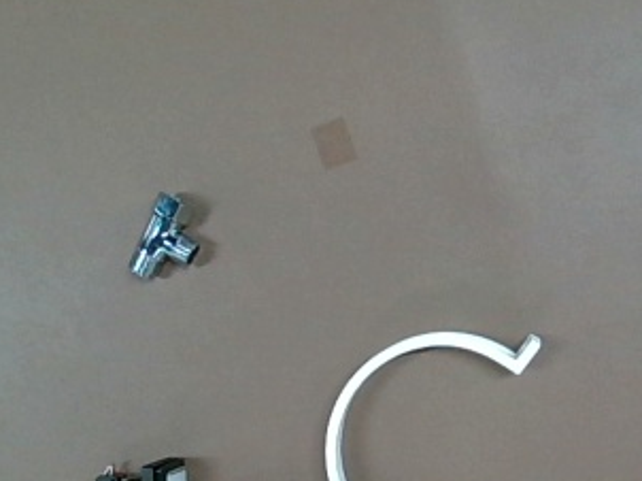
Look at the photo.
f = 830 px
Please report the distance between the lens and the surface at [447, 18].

About 22.5 inches

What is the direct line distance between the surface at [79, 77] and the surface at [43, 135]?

About 1.8 inches

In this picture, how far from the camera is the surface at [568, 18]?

About 22.0 inches

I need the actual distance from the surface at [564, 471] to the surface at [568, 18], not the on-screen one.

About 12.1 inches

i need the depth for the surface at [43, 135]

About 24.0 inches

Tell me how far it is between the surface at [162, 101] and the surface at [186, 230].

About 3.5 inches

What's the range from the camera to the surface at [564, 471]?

About 21.2 inches

